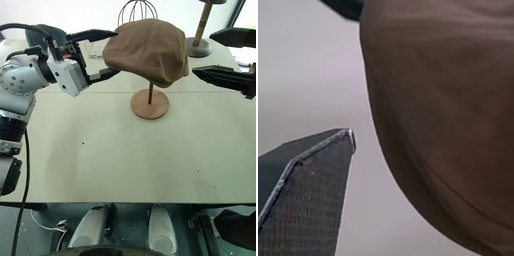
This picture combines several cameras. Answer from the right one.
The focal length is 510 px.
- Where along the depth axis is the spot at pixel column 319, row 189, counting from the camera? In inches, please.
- roughly 3.5 in
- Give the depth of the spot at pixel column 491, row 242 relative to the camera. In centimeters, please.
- roughly 17.1 cm
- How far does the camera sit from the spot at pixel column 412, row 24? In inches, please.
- roughly 8.2 in
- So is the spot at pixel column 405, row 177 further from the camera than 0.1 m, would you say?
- yes
